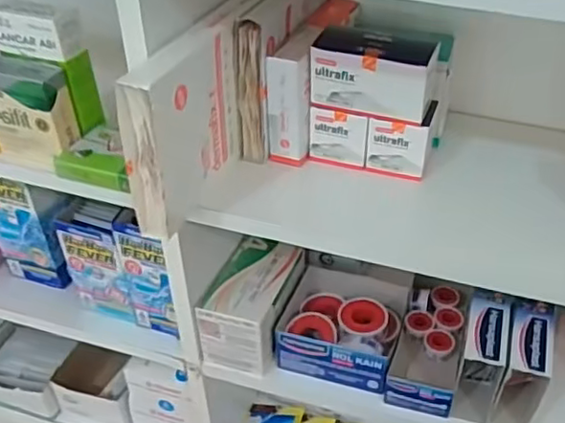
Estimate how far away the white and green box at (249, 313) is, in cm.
67.9
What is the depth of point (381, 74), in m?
0.527
